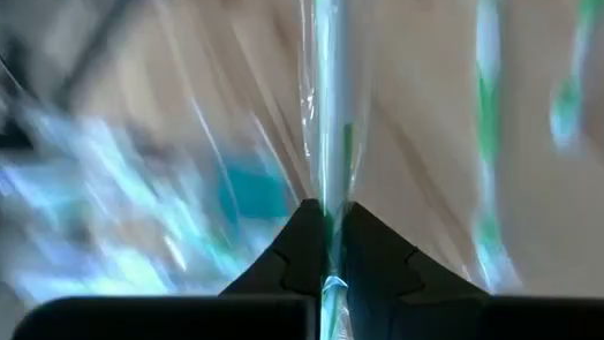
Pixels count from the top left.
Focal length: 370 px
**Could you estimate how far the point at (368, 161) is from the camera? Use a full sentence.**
In camera coordinates, the point at (368, 161) has a depth of 288 mm.

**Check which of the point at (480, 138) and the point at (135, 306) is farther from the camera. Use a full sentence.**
Looking at the point at (480, 138) and the point at (135, 306), the one further back is the point at (480, 138).

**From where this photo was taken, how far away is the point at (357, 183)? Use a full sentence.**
From the viewpoint of this photo, the point at (357, 183) is 293 mm away.

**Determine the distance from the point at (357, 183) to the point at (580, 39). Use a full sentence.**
Measured point to point, the point at (357, 183) and the point at (580, 39) are 164 mm apart.

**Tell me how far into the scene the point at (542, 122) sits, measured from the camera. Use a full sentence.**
The point at (542, 122) is at a depth of 219 mm.

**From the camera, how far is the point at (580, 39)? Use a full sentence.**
The range from the camera to the point at (580, 39) is 211 mm.

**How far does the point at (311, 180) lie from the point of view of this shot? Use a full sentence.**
Along the camera's viewing axis, the point at (311, 180) is 319 mm out.

